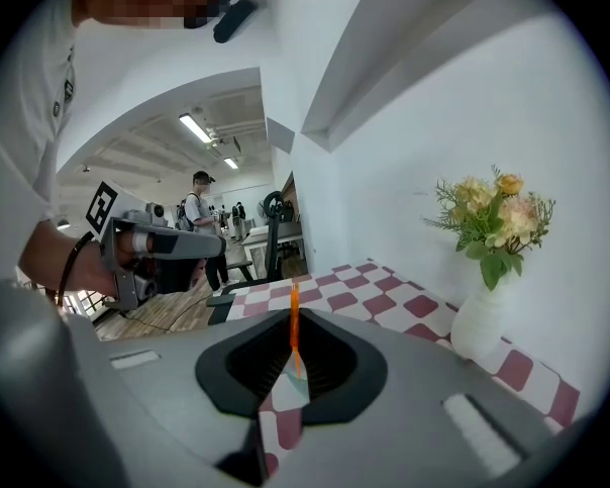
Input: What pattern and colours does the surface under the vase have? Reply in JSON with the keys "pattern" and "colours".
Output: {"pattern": "checkered", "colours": ["white", "dark red"]}
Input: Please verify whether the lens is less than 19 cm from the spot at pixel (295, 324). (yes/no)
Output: Yes.
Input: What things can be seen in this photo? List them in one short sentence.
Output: There is a white vase of flowers, a checkered tabletop, a thin orange object, a second hand-held gripper device, and a person in a cap in the background.
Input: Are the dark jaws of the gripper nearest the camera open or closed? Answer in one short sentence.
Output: The jaws look closed or nearly closed, with a thin orange object between their tips.
